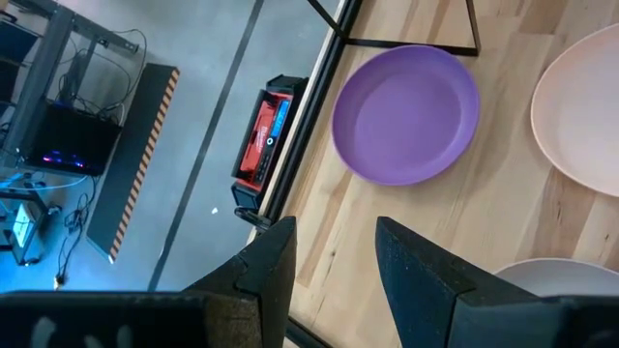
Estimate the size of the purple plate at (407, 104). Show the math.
Actual span ~ 19.5 cm
Edge pixels: (351, 169), (459, 61)
Span in the image = sqrt((459 - 351)**2 + (169 - 61)**2) = 153 px
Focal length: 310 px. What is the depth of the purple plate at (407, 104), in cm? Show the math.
Distance = focal length * actual span / span in the image = 310 * 19.5 / 153 = 39.5 cm
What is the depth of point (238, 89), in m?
1.927
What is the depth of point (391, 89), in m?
0.455
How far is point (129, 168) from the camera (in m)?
2.340
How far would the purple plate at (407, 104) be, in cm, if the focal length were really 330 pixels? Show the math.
Distance = focal length * actual span / span in the image = 330 * 19.5 / 153 = 42.1 cm
